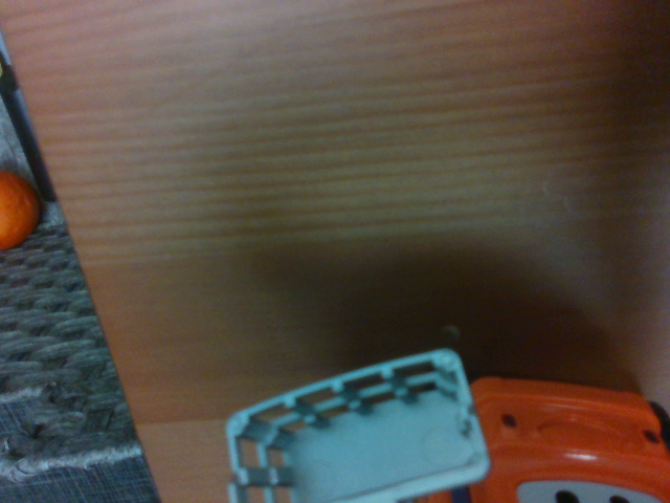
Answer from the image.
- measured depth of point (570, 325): 10.9 cm
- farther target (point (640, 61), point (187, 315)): Point (187, 315)
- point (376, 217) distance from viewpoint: 10.4 cm
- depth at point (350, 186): 10.2 cm
